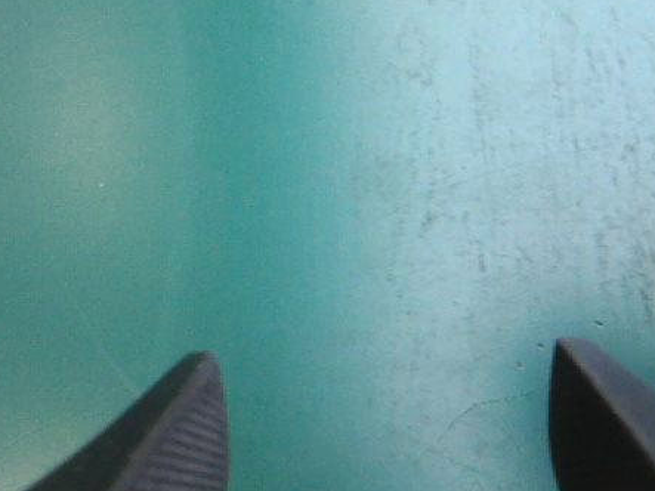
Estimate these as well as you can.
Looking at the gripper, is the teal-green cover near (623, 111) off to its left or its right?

right

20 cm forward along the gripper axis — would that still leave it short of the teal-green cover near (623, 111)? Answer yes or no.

yes

